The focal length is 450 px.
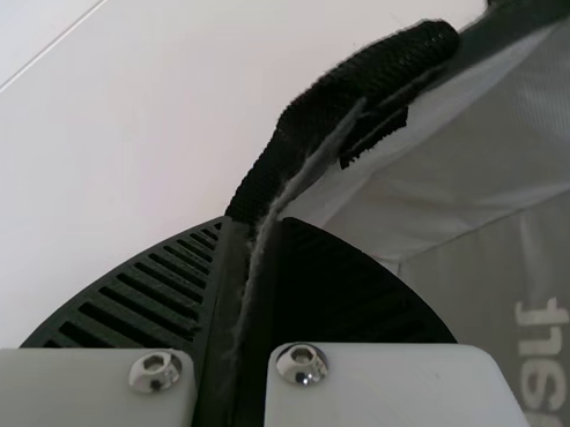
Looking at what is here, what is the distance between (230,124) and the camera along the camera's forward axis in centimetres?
47.2

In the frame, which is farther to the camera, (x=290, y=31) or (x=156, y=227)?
(x=156, y=227)

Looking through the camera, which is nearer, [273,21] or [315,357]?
[315,357]

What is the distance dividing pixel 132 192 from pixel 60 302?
0.17 metres

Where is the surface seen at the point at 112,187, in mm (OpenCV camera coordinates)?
(-176, -27, 461)

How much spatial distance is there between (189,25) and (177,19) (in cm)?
1.2

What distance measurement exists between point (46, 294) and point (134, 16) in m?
0.33

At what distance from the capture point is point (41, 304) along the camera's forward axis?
52.4 cm

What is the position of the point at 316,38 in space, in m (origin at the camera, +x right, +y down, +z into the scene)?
(0.032, -0.178, 0.449)

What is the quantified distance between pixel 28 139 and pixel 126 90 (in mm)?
95

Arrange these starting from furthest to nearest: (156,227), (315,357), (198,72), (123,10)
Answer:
(156,227), (198,72), (123,10), (315,357)

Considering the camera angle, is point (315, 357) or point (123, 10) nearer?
point (315, 357)

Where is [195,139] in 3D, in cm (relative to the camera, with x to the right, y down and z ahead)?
(-9.2, -7.8, 46.6)

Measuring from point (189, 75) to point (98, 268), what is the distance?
0.25m

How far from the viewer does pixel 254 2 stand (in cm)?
39.7

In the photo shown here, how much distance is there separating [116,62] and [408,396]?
1.274ft

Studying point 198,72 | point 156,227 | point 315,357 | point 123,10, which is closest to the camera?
point 315,357

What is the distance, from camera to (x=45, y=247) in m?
0.47

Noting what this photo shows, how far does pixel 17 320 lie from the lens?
52.4cm

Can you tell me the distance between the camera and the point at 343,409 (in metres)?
0.06

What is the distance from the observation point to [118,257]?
526 mm

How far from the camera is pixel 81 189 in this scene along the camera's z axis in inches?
17.64

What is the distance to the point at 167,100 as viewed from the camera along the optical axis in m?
0.42
